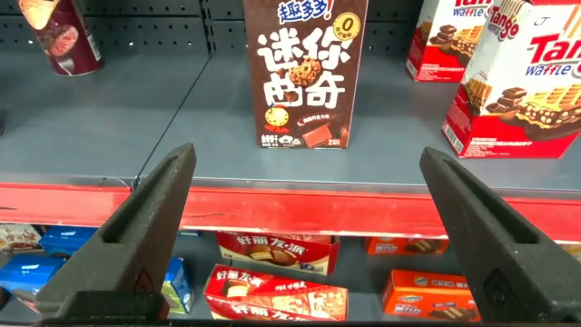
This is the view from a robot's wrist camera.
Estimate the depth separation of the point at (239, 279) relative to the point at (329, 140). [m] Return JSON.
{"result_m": 0.218}
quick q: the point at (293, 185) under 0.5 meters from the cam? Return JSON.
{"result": true}
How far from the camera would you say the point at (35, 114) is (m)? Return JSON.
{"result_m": 0.332}
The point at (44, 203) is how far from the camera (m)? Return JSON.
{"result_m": 0.254}
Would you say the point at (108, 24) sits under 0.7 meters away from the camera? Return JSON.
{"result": true}
